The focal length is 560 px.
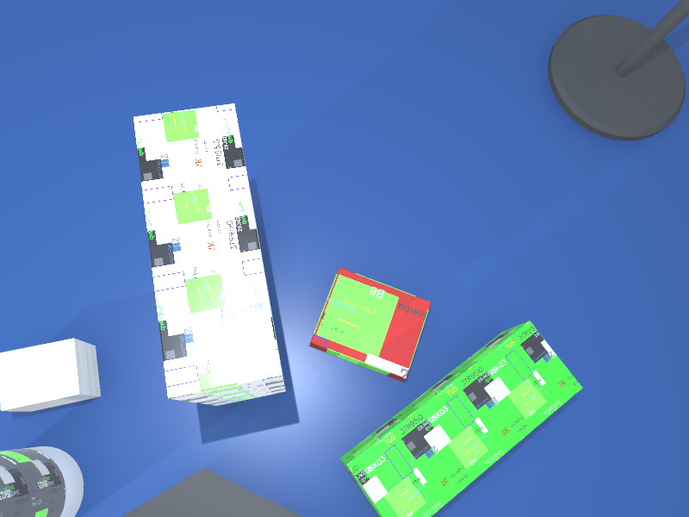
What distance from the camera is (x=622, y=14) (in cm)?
67.2

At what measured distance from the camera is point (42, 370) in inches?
17.67

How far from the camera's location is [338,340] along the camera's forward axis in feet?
1.659

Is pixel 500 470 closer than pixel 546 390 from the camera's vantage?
No

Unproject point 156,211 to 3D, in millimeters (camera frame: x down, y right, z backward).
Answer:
(-28, -112, -331)

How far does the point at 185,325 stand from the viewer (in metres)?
0.314

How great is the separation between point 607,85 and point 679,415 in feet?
1.170

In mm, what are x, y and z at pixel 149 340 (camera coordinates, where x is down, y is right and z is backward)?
(76, -181, -516)

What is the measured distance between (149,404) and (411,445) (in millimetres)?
237

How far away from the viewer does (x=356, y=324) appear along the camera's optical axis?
511 mm

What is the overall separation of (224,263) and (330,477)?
0.873ft

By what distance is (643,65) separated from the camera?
632 mm

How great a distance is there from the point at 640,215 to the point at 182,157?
493mm

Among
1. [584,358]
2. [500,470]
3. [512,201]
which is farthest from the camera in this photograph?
[512,201]

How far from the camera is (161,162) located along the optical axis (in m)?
0.339

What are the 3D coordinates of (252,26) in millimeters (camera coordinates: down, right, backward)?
(-259, -102, -620)

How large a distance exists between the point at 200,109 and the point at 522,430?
1.155ft

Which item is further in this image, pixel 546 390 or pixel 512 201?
pixel 512 201

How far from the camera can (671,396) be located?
548 millimetres

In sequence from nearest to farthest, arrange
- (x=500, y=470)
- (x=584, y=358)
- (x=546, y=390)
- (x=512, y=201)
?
(x=546, y=390) < (x=500, y=470) < (x=584, y=358) < (x=512, y=201)

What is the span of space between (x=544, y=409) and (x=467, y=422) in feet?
0.223

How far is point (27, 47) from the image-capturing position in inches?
23.11
